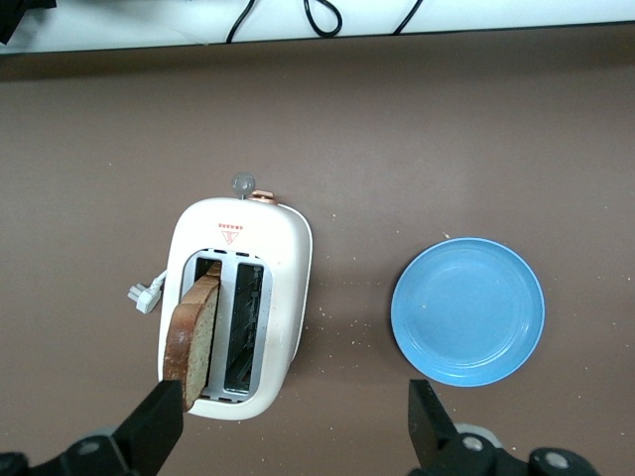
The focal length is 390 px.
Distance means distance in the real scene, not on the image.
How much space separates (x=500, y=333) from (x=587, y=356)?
0.13 meters

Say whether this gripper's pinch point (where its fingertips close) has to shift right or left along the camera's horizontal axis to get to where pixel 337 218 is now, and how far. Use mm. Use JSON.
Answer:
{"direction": "right", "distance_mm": 33}

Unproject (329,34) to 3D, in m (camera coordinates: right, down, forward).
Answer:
(0.012, -0.280, 0.514)

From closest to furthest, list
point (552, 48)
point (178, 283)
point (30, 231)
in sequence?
point (178, 283) < point (552, 48) < point (30, 231)

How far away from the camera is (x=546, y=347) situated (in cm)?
52.2

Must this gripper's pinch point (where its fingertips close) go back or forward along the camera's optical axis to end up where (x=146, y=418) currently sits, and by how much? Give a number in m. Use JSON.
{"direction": "back", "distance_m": 0.044}

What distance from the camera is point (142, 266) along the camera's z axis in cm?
53.7

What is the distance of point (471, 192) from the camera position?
516 millimetres

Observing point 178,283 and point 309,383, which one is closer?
point 178,283

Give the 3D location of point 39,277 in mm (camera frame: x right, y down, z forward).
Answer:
(-403, 50, 544)

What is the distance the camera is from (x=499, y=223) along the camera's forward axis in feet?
1.70

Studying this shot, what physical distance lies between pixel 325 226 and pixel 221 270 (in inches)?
7.48

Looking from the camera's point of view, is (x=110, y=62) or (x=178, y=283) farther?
(x=110, y=62)

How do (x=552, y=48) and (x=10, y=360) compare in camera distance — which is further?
(x=10, y=360)

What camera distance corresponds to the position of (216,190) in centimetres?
52.8

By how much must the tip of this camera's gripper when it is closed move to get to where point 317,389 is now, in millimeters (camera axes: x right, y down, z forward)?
(5, 143, 372)

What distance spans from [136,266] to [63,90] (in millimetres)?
264

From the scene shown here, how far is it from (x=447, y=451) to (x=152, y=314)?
517 mm

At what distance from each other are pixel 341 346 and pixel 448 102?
1.185ft

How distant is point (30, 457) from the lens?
558 mm

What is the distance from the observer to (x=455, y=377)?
1.674 ft

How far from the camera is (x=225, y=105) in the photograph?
52.3 centimetres

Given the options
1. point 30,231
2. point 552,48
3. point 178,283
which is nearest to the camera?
point 178,283

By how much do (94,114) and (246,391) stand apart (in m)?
0.43

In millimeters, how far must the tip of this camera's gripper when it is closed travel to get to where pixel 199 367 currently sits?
213

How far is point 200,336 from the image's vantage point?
334mm

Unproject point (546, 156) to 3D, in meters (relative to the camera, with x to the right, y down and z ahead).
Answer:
(0.301, -0.115, 0.510)
